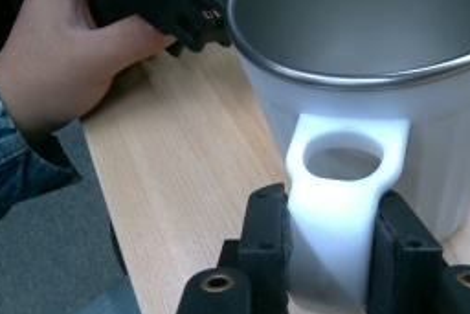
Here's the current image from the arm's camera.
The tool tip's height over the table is 6.6 cm.
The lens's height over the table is 16.5 cm.
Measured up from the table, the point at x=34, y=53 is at 4.5 cm.
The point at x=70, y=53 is 4.3 cm above the table.
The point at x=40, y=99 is 2.4 cm above the table.
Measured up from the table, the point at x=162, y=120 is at 0.0 cm.
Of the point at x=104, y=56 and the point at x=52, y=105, the point at x=104, y=56 is higher.
